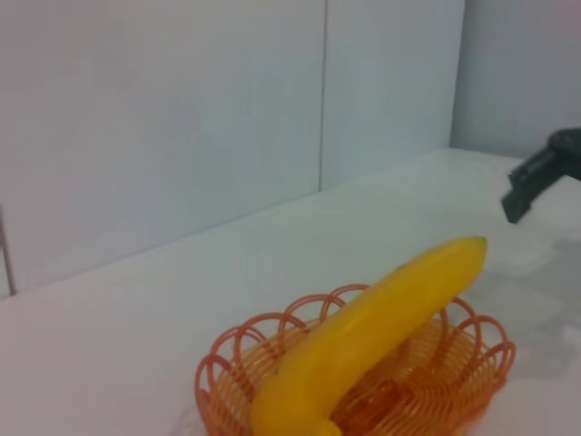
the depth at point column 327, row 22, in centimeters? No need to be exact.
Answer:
About 60 cm from the camera.
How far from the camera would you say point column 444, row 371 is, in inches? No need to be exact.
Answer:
The camera is 13 in from point column 444, row 371.
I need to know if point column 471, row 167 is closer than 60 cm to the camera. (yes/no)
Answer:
no
